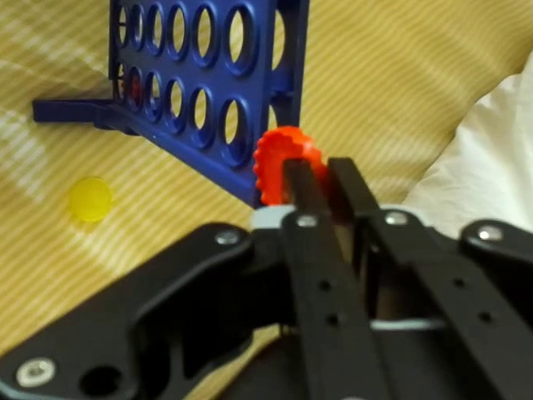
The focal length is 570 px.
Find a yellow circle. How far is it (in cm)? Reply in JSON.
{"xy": [91, 198], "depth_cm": 41.2}
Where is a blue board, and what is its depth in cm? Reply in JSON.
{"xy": [202, 84], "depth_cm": 23.9}
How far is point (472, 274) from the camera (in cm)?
9.9
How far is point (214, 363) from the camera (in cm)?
11.6
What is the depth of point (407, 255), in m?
0.110
